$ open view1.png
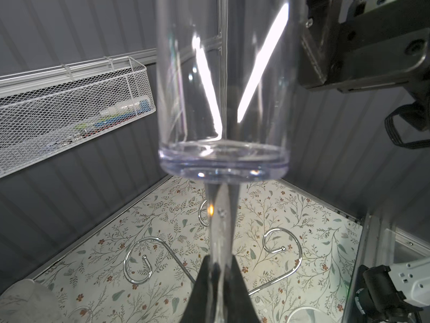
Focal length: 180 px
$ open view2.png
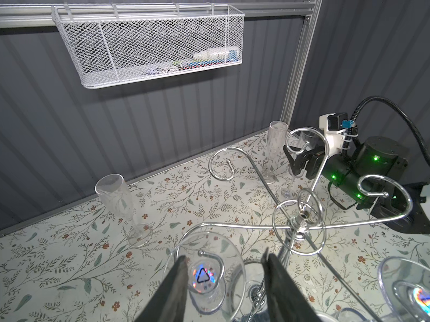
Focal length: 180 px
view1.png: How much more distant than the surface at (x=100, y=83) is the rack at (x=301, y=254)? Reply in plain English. Depth difference is 15.9 cm.
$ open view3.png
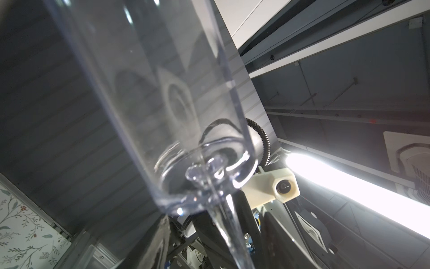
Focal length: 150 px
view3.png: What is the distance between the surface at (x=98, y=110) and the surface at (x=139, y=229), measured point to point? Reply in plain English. About 50.6 cm apart.
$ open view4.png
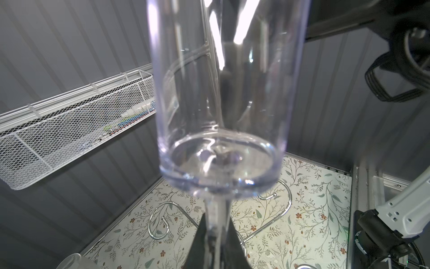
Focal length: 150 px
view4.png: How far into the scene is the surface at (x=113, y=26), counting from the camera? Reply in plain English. 46.9 cm from the camera.
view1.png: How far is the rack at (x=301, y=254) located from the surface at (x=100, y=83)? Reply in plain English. Just about 67.5 cm.
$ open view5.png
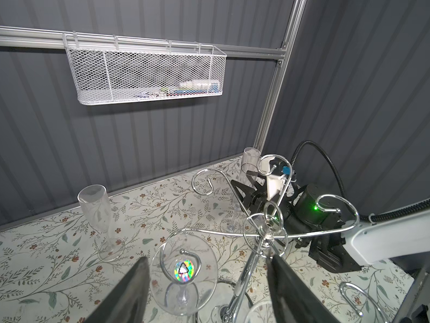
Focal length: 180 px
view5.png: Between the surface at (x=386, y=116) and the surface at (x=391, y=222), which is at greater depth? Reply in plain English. I'd go with the surface at (x=386, y=116).
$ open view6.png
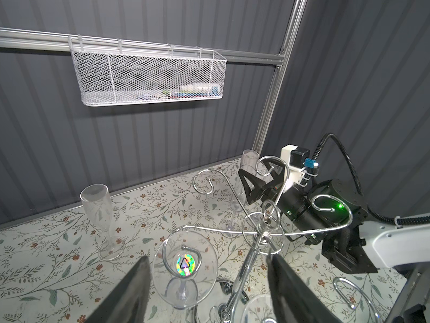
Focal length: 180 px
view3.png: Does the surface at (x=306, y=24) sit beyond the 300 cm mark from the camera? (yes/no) no
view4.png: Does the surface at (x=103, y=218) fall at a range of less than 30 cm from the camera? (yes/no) no
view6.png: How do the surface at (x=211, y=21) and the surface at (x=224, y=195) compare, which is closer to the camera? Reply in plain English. The surface at (x=211, y=21) is closer.
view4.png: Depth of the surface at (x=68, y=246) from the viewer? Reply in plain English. Its depth is about 52.6 cm.
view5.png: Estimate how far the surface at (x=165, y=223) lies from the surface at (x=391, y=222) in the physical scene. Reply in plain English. The distance is about 54.4 cm.
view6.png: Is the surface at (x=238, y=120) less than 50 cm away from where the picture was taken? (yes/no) no
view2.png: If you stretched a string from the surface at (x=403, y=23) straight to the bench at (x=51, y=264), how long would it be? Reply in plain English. They're about 111.4 cm apart.
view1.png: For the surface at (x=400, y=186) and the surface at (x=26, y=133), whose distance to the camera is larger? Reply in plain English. The surface at (x=400, y=186), it's more distant.
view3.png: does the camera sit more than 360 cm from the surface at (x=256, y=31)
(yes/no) no
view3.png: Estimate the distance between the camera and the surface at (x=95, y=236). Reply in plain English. That's 63.2 cm.
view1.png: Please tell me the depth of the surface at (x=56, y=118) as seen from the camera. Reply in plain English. That's 37.5 cm.
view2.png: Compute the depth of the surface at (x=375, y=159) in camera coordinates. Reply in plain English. It's roughly 29.9 cm from the lens.
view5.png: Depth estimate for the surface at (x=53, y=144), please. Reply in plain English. The depth is 50.9 cm.
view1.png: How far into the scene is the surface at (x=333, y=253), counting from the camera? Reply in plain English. Looks like 55.9 cm.
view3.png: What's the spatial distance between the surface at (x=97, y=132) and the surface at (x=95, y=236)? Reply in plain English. ~41.3 cm
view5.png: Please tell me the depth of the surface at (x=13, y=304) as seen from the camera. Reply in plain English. It's roughly 38.9 cm from the lens.
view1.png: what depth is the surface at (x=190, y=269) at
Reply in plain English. The depth is 54.0 cm.
